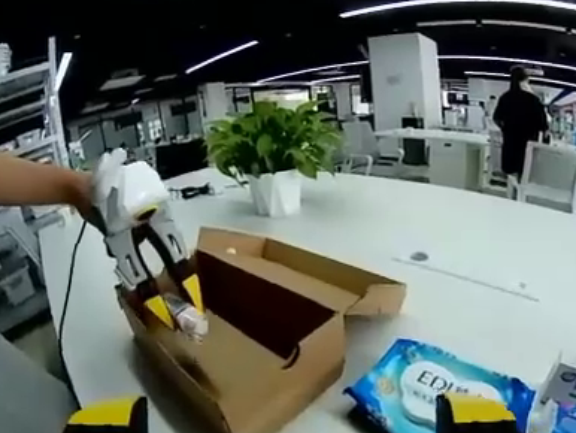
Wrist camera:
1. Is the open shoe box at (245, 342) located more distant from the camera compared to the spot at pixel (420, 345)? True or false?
True.
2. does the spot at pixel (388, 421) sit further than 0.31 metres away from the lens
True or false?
False.
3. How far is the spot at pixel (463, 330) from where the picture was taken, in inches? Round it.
Approx. 14 inches.
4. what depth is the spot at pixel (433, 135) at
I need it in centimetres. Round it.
Approx. 313 centimetres.
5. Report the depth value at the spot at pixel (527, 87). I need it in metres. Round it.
Approx. 1.97 metres.
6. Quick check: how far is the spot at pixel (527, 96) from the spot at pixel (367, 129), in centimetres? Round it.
Approx. 179 centimetres.
